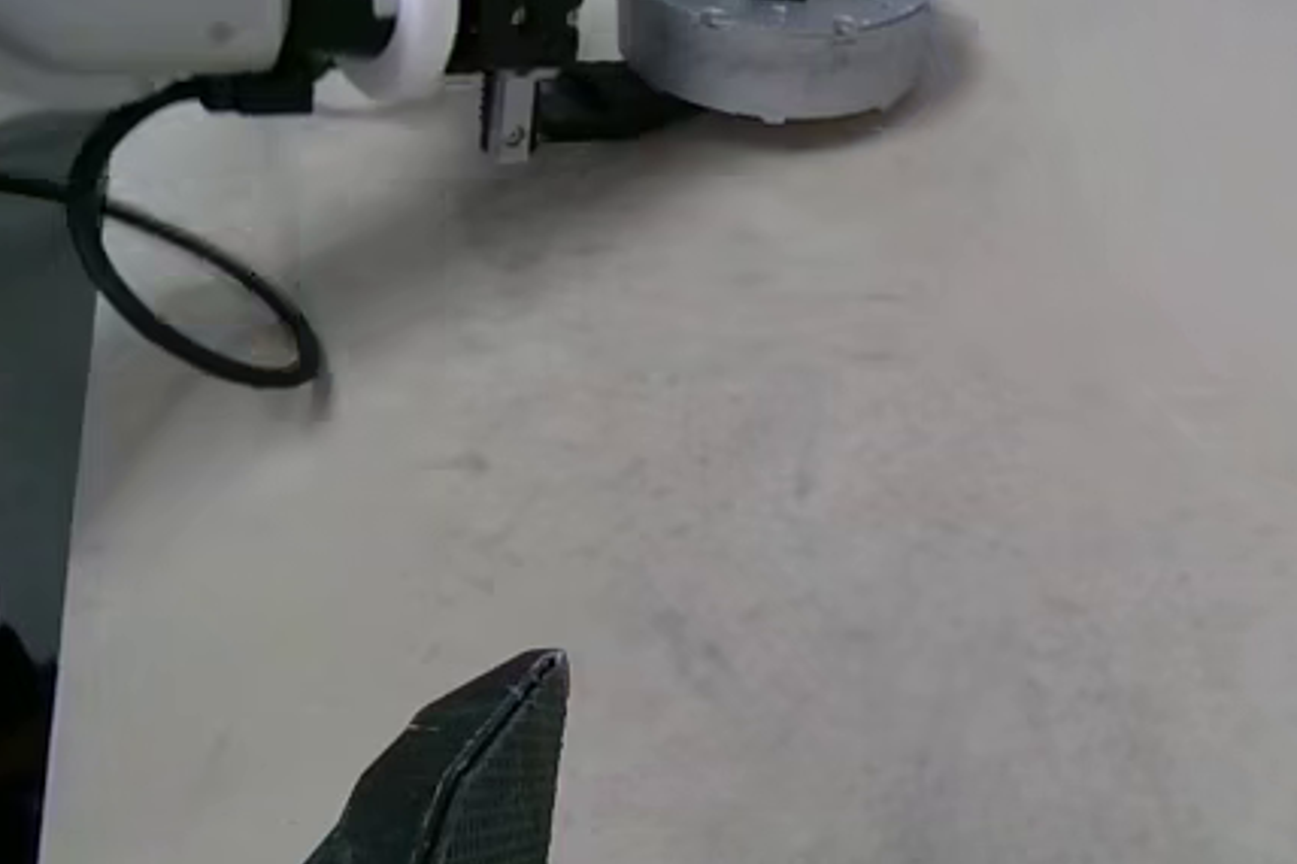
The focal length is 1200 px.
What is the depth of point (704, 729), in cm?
20.2
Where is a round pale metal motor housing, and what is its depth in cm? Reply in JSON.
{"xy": [768, 4], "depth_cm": 30.9}
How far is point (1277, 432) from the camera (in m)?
0.240
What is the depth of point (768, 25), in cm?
30.3
